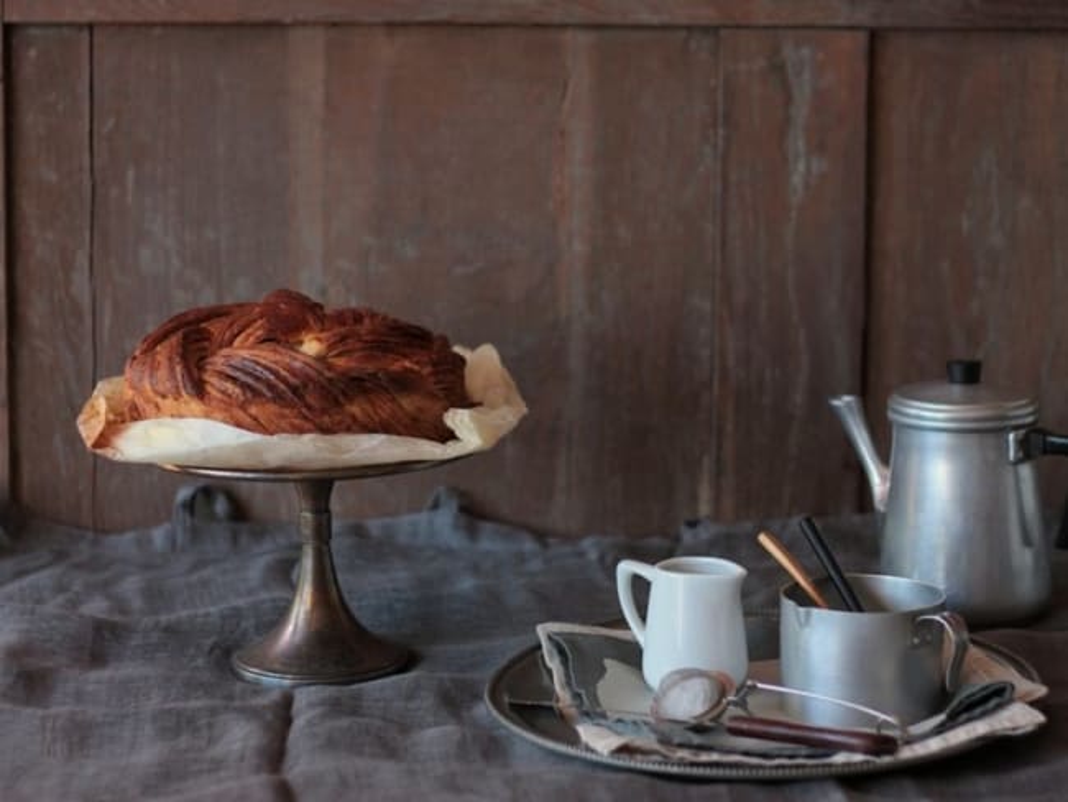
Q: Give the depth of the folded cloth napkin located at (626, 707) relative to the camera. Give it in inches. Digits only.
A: 60
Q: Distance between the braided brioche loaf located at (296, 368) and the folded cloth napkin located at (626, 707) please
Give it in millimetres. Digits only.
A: 310
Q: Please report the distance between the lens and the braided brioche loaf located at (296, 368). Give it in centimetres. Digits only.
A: 161
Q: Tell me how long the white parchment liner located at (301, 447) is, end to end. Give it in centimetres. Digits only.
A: 29
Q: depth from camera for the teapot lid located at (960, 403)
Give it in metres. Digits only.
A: 1.72
